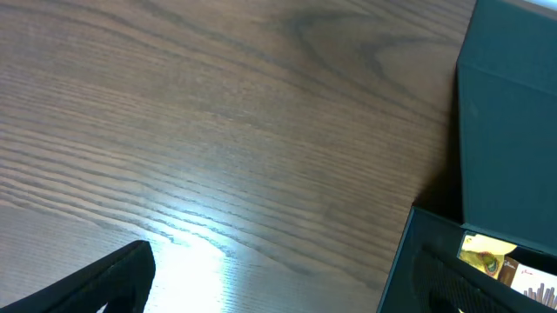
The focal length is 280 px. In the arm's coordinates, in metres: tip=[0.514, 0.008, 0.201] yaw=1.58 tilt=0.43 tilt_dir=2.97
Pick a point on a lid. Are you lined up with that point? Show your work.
Lid: pixel (507, 59)
Spot straight below the gripper: (263, 182)
Error right in the image ≈ 0.267 m
Error up in the image ≈ 0.138 m
Image right, in the arm's axes = (cos(yaw), sin(yaw)) = (cos(1.58), sin(1.58)) = (-0.009, 1.000)
Image up, in the arm's axes = (-sin(yaw), cos(yaw)) = (-1.000, -0.009)
Move = error right × image right + error up × image up = 0.267 × (-0.009, 1.000) + 0.138 × (-1.000, -0.009) = (-0.140, 0.266) m
New position = tip + move = (0.514, 0.008) + (-0.140, 0.266) = (0.374, 0.274) m
Length of the move = √((-0.140)² + 0.266²) = 0.301 m
Lined up (within 0.02 m)? 0.301 ≥ 0.02, so no
